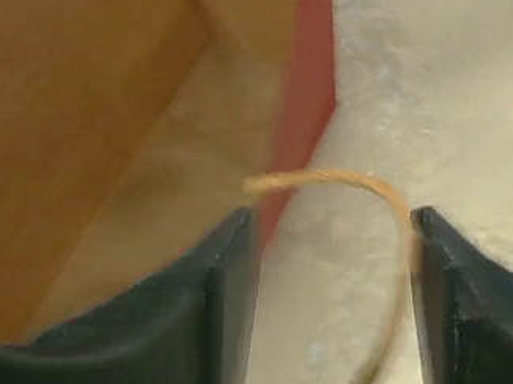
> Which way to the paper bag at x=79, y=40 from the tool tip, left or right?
The paper bag? left.
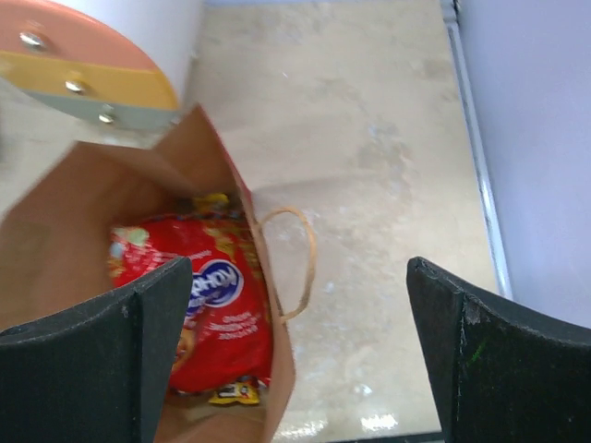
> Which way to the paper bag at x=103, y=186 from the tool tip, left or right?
The paper bag at x=103, y=186? left.
